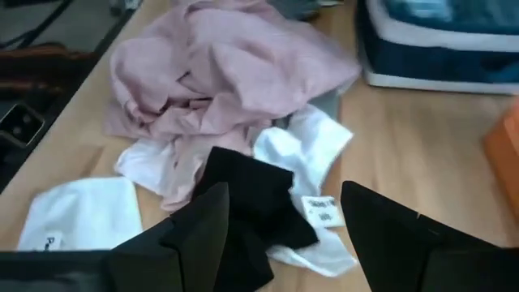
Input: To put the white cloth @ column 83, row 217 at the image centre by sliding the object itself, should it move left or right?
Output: right
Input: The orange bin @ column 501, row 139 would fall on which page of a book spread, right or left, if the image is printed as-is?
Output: right
